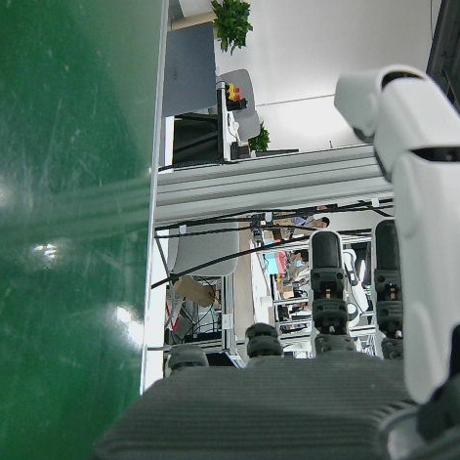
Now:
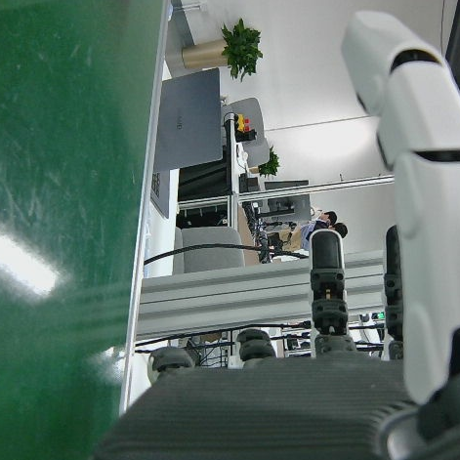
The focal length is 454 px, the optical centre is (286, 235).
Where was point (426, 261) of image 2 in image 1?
on the gripper
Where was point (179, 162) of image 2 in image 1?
[175, 109]
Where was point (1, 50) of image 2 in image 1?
out of view
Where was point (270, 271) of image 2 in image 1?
[265, 168]
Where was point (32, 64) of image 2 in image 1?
out of view
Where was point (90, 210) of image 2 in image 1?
[125, 66]
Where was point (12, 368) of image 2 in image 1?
[86, 137]
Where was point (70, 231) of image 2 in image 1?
[114, 73]
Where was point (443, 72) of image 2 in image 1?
moved
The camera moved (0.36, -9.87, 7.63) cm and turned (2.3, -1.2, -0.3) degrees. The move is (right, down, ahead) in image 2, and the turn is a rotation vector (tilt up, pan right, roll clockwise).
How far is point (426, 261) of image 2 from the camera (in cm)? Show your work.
Match in image 1: it moves with the camera, so can't triangulate
Depth by eye ≈ 8.5 cm
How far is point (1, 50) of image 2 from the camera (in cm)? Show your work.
Match in image 1: out of view, so can't triangulate
Depth by eye ≈ 19.5 cm
